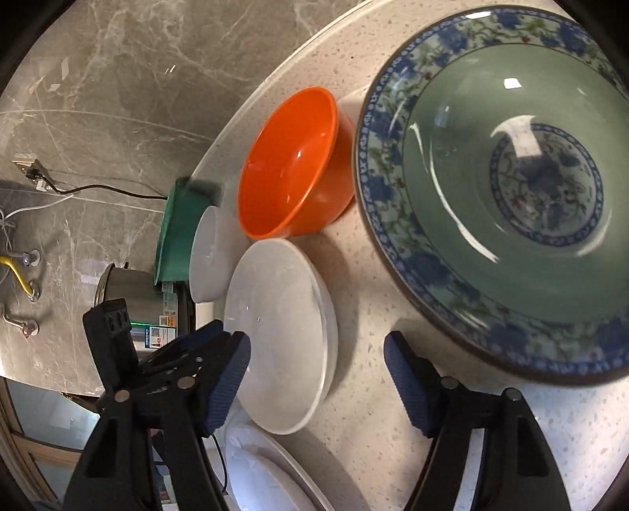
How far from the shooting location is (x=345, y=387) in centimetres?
13.9

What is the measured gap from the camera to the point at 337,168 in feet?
0.371

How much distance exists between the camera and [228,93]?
0.185m

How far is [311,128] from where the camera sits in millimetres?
167

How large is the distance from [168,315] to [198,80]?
0.394 metres

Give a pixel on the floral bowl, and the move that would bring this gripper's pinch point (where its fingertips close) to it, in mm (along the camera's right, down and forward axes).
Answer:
[511, 189], offset (86, -73, -52)

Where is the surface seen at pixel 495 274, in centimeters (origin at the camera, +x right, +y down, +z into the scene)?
(7.3, 0.1, 8.0)

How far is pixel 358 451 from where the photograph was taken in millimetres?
121

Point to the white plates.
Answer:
[283,334]

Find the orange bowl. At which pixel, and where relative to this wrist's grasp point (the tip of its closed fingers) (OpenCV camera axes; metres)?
(295,165), offset (-0.019, -0.125, 0.060)

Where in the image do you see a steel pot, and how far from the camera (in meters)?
[134, 291], 0.364 meters

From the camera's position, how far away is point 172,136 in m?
0.250

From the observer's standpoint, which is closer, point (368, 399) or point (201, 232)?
point (368, 399)

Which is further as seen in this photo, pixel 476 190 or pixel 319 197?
pixel 319 197

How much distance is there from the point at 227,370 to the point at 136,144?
366 millimetres

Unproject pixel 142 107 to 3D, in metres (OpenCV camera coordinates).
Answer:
(-0.205, -0.192, 0.176)

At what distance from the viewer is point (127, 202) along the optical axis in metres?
0.496

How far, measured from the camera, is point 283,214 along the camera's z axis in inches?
7.12

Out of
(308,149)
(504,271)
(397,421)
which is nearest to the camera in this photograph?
(504,271)

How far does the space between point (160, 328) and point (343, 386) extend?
388mm

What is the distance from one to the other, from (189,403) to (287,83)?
0.754ft
